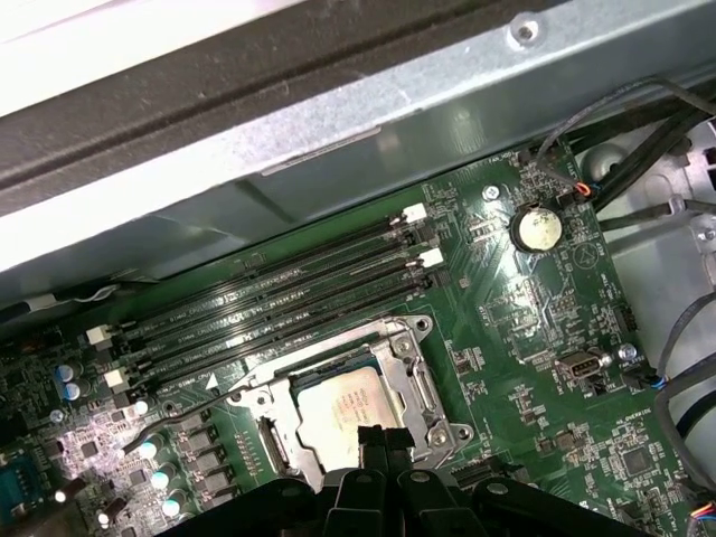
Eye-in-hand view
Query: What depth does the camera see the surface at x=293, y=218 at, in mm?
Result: 187 mm
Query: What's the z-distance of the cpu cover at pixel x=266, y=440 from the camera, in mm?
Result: 204 mm
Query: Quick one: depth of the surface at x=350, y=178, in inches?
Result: 6.0 in
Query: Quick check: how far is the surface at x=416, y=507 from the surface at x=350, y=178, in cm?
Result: 10.2 cm
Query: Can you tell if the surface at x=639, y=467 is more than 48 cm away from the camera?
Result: nope
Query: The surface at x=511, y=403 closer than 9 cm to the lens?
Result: nope
